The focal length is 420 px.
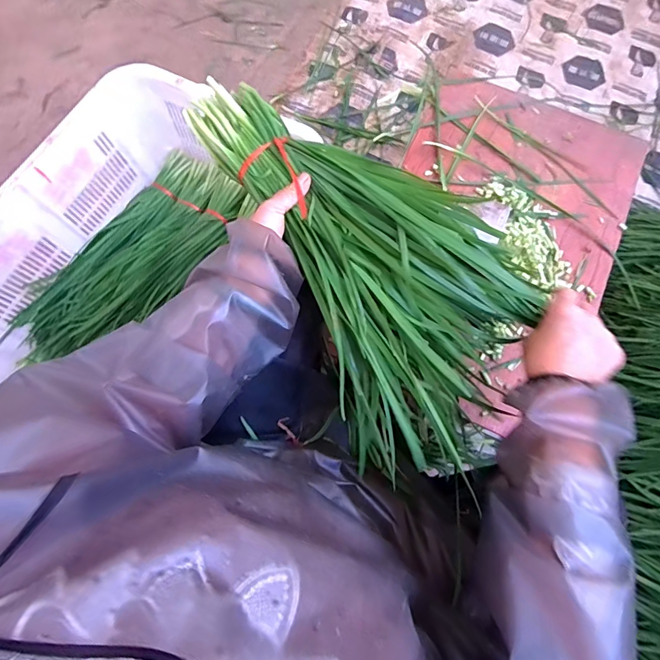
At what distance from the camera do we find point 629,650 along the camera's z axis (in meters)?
0.283

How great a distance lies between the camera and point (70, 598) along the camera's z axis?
216mm

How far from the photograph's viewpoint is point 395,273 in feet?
1.486

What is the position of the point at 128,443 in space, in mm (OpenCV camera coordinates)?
(-160, 90, 330)

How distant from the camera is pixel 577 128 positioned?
2.487 feet

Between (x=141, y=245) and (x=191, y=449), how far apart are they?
0.657 m

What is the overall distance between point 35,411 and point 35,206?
0.621 metres

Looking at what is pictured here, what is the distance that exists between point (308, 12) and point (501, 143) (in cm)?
101.9

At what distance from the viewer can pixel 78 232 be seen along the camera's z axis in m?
0.876

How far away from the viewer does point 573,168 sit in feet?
2.408

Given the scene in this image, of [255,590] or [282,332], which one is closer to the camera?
[255,590]

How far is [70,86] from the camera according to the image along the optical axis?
1276 millimetres

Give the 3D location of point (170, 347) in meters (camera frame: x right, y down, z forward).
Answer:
(-0.157, 0.017, 0.408)

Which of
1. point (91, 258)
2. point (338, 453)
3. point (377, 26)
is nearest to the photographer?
point (338, 453)

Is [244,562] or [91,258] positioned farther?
[91,258]

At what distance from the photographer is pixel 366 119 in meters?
1.199

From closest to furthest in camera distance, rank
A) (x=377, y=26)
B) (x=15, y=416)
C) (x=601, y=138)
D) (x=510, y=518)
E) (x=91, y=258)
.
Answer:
(x=15, y=416), (x=510, y=518), (x=601, y=138), (x=91, y=258), (x=377, y=26)

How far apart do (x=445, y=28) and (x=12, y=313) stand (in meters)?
1.447

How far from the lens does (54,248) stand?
2.773 feet

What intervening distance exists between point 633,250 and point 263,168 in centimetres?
96.7

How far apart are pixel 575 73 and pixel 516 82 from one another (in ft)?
0.707

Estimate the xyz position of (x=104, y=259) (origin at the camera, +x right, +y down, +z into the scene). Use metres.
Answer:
(-0.473, -0.148, 0.874)

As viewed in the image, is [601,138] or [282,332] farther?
[601,138]
